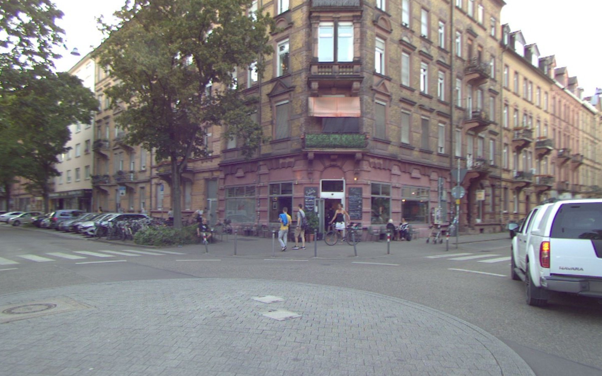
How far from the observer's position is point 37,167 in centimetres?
3876

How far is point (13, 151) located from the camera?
37059mm

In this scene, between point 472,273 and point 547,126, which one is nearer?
point 472,273

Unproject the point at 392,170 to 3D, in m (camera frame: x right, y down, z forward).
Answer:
(5.18, -0.97, 23.95)

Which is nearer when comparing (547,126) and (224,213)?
(224,213)

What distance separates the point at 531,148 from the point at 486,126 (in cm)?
1173

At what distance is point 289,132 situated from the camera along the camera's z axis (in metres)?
22.4

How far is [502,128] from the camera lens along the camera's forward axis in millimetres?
37670

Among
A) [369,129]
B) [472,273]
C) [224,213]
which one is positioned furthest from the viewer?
[224,213]

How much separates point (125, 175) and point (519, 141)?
36.9m

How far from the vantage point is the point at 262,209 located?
78.0ft

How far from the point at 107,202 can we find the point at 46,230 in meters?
11.2

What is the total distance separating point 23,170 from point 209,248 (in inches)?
1067

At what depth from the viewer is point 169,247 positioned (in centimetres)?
1797

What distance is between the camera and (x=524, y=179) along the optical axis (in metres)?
39.4

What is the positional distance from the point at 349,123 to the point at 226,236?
8648mm

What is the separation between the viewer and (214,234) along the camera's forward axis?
23.5 m

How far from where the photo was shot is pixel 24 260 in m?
11.9

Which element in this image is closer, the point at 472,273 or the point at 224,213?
the point at 472,273

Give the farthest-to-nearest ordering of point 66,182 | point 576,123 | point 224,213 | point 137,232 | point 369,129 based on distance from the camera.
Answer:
point 576,123 → point 66,182 → point 224,213 → point 369,129 → point 137,232

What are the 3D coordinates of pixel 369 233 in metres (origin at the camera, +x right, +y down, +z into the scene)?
(3.60, 2.33, 21.98)

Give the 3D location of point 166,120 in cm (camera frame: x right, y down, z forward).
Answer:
(-676, -325, 2027)

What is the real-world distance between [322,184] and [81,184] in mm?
37290
